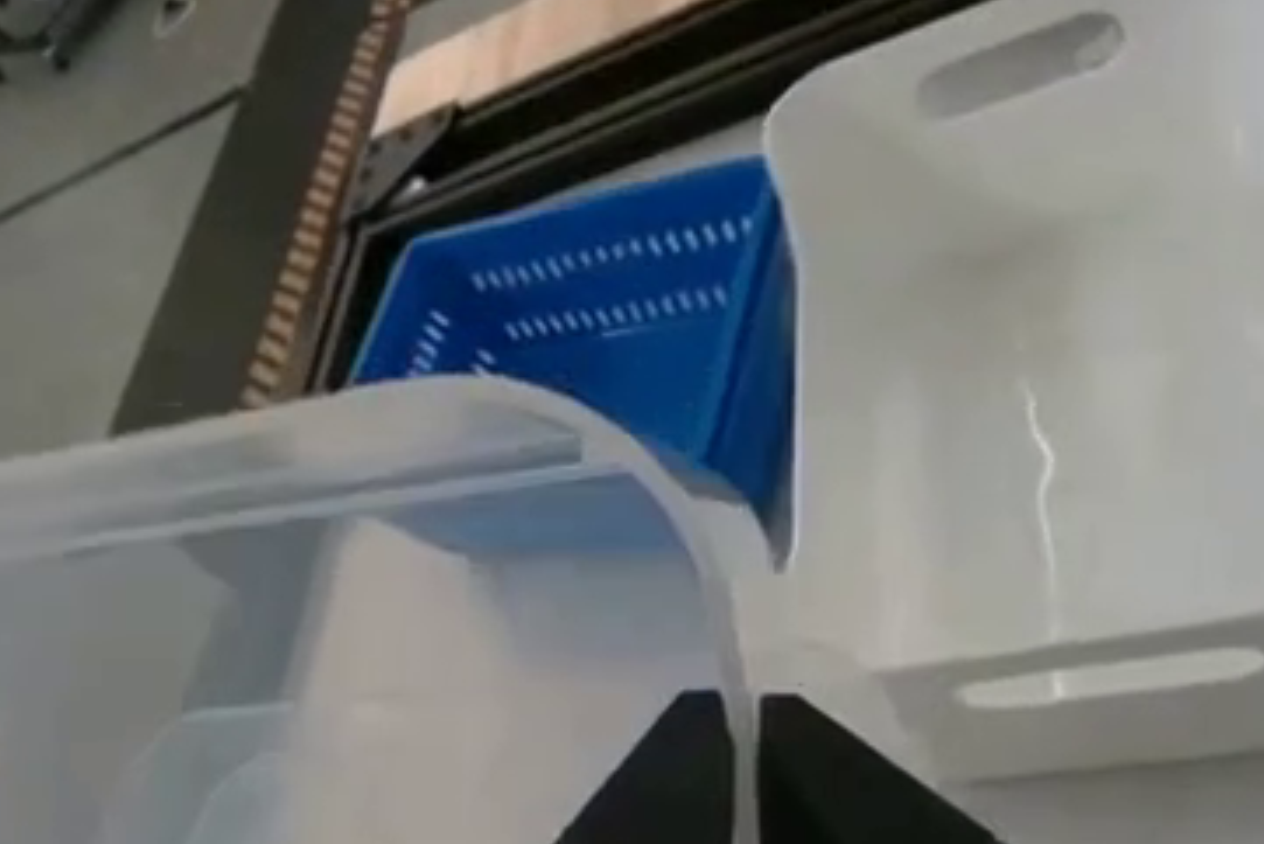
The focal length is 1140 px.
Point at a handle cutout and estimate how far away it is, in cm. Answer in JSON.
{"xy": [1069, 47], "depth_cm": 32.1}
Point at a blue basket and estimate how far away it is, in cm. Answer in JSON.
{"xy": [610, 299], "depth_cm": 42.3}
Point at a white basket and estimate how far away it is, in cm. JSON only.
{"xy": [1157, 474], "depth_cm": 30.0}
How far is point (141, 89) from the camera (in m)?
3.351
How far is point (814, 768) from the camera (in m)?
0.086
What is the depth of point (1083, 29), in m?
0.315
